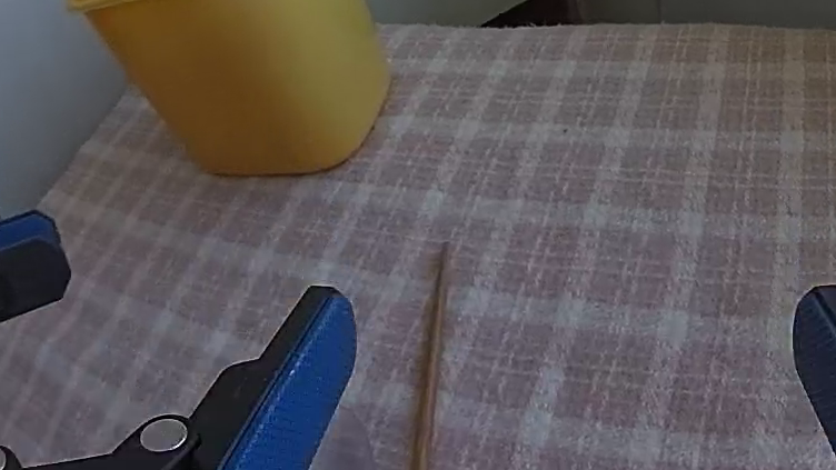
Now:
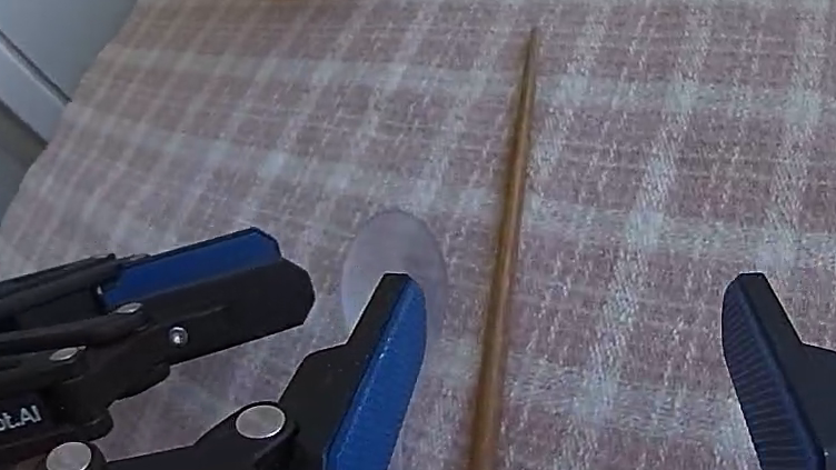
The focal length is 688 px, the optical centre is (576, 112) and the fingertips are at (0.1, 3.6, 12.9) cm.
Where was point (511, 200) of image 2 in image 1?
[426, 395]
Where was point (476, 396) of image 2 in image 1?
out of view
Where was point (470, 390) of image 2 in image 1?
out of view
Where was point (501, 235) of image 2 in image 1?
[419, 424]
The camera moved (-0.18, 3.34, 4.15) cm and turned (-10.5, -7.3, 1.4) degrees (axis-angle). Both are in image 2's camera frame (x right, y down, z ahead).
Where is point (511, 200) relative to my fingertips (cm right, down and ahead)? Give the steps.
In image 1: (426, 395)
Lens distortion: too large to triangulate
Depth by eye ≈ 20.9 cm
Right of the camera = (x − centre x) × depth / focal length = (511 − 576) × 20.9 / 688 = -2.0 cm
Down from the camera = (y − centre y) × depth / focal length = (200 − 112) × 20.9 / 688 = 2.7 cm
Offset = (right, down, depth) − fingertips = (-2.0, 2.7, 20.9) − (0.1, 3.6, 12.9) = (-2.1, -0.9, 8.0) cm
Is that point where the fingertips would close? no
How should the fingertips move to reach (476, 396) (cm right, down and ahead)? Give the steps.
In image 1: out of view, so can't triangulate
Depth by eye ≈ 17.6 cm
Right of the camera ≈ -2.7 cm
Down from the camera ≈ 7.8 cm
Offset = (right, down, depth) − fingertips = (-2.7, 7.8, 17.6) − (0.1, 3.6, 12.9) = (-2.8, 4.2, 4.7) cm
Is that point where the fingertips would close? no
